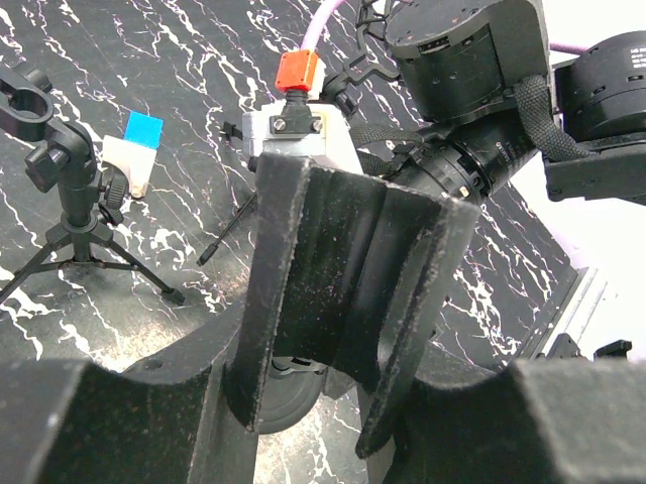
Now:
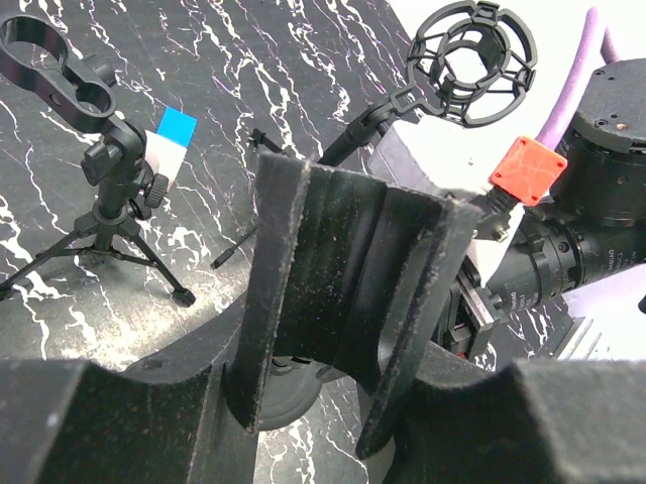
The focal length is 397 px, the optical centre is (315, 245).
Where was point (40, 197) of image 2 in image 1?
[17, 217]
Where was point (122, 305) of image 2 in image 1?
[112, 312]
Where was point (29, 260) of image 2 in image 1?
[11, 279]
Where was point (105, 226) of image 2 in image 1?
[76, 235]
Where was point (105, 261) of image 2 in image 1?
[89, 272]
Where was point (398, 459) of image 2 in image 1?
on the gripper
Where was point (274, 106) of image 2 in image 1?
[242, 97]
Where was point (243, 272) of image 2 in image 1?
[230, 265]
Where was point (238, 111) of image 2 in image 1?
[206, 106]
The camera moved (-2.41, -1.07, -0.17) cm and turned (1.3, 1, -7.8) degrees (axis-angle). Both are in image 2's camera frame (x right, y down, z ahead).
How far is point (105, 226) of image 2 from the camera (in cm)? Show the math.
In image 1: (76, 235)
Lens distortion: small
Without the rotation = (76, 235) rotated by (-1.3, -1, 7.8) degrees = (70, 211)
Shift in x = 70 - 105 = -35 px
Pixels from centre = 70 - 315 = -245 px
Depth = (focal length * move right - pixels from centre * move ahead) / shift = (397 * (-2.41) - (-245) * (-0.17)) / (-35) = (-956.77 - 41.65) / (-35) = -998.42 / (-35) = 28.5 cm
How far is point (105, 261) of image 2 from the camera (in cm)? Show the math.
In image 1: (89, 272)
Lens distortion: small
Without the rotation = (89, 272) rotated by (-1.3, -1, 7.8) degrees = (77, 250)
Shift in x = 77 - 105 = -28 px
Pixels from centre = 77 - 315 = -238 px
Depth = (focal length * move right - pixels from centre * move ahead) / shift = (397 * (-2.41) - (-238) * (-0.17)) / (-28) = (-956.77 - 40.46) / (-28) = -997.23 / (-28) = 35.6 cm
